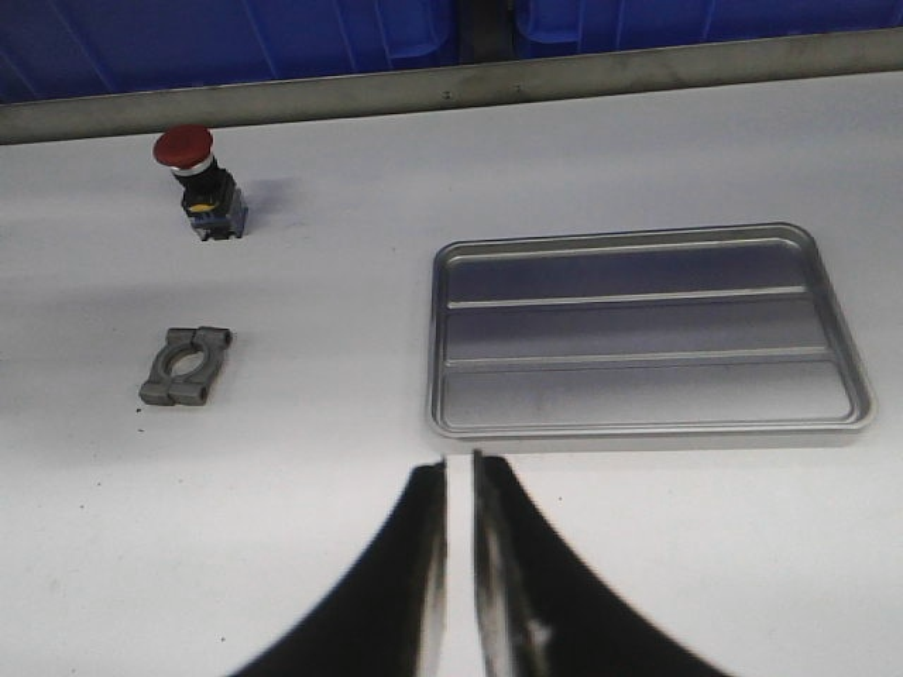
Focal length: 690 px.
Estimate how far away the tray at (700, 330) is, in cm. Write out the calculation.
Physical span ≈ 23.2 cm
Edge pixels: (432, 335), (845, 326)
Span in the image = √((845 − 432)² + (335 − 326)²) = 413 px
Depth = focal length × physical span ÷ span in the image = 690 × 23.2 ÷ 413 = 38.8 cm
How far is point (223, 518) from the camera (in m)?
0.373
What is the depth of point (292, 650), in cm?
6.6
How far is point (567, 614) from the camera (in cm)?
7.1
